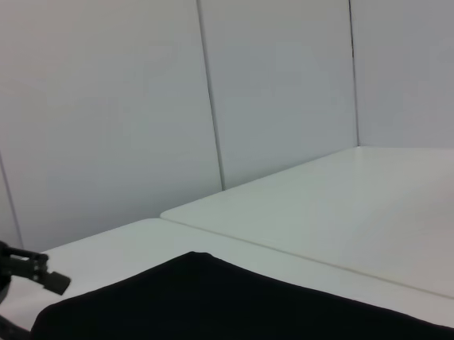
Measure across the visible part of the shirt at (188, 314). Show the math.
Real size ≈ 36.2 cm
Opposite edges: (39, 314), (404, 314)
Apparent size = 404 - 39 = 365 px
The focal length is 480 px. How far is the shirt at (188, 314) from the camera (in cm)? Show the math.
Distance from the camera = focal length * real size / apparent size = 480 * 36.2 / 365 = 47.6 cm
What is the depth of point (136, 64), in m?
0.877
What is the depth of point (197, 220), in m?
0.795
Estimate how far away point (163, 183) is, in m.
0.941
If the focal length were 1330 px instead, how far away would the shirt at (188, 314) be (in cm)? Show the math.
Distance from the camera = focal length * real size / apparent size = 1330 * 36.2 / 365 = 131.9 cm
